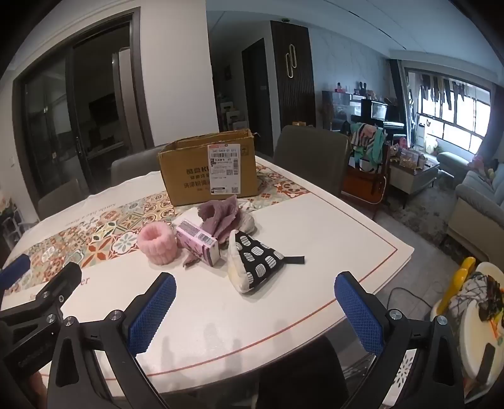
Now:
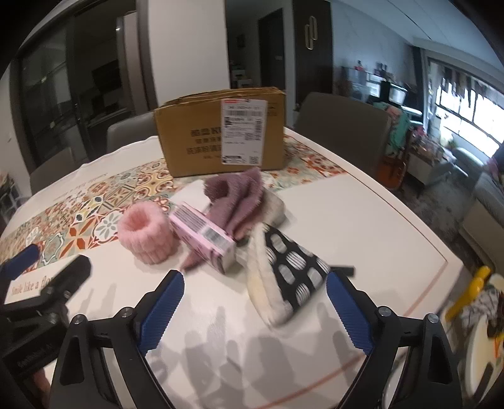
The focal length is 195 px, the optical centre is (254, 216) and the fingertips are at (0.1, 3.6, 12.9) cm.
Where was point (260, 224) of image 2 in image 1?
[233, 230]
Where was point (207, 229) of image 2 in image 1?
[200, 234]
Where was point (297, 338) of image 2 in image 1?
[261, 302]
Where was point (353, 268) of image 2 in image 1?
[303, 257]
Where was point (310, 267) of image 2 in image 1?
[268, 255]
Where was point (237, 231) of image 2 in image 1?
[221, 237]
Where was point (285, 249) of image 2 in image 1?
[250, 244]
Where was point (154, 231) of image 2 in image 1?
[165, 239]
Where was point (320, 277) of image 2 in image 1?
[275, 262]
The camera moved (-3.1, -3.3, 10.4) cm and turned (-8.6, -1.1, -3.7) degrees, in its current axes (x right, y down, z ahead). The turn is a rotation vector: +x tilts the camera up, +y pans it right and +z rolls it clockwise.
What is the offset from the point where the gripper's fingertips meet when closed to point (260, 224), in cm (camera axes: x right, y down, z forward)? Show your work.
Same point in image 1: (233, 230)
Lens distortion: small
Without the rotation = (233, 230) rotated by (8.6, 1.1, 3.7) degrees = (237, 199)
Disparity in y = 199 - 224 = -25 px
Pixels from centre = 199 - 216 = -17 px
Depth = (focal length * move down - pixels from centre * move ahead) / disparity = (195 * (-3.3) - (-17) * 10.4) / (-25) = (-643.5 - (-176.8)) / (-25) = -466.7 / (-25) = 18.7 cm
Right of the camera = (x - centre x) * depth / focal length = (260 - 254) * 18.7 / 195 = 0.6 cm
Down from the camera = (y - centre y) * depth / focal length = (224 - 216) * 18.7 / 195 = 0.8 cm
Offset = (right, down, depth) - fingertips = (0.6, 0.8, 18.7) - (0.1, 3.6, 12.9) = (0.5, -2.8, 5.8) cm
Between the fingers? no
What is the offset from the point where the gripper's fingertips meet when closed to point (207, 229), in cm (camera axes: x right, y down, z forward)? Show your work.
Same point in image 1: (200, 234)
Lens distortion: small
Without the rotation = (200, 234) rotated by (8.6, 1.1, 3.7) degrees = (204, 201)
Disparity in y = 201 - 229 = -28 px
Pixels from centre = 201 - 216 = -15 px
Depth = (focal length * move down - pixels from centre * move ahead) / disparity = (195 * (-3.3) - (-15) * 10.4) / (-28) = (-643.5 - (-156)) / (-28) = -487.5 / (-28) = 17.4 cm
Right of the camera = (x - centre x) * depth / focal length = (207 - 254) * 17.4 / 195 = -4.2 cm
Down from the camera = (y - centre y) * depth / focal length = (229 - 216) * 17.4 / 195 = 1.2 cm
Offset = (right, down, depth) - fingertips = (-4.2, 1.2, 17.4) - (0.1, 3.6, 12.9) = (-4.3, -2.4, 4.5) cm
Between the fingers? no
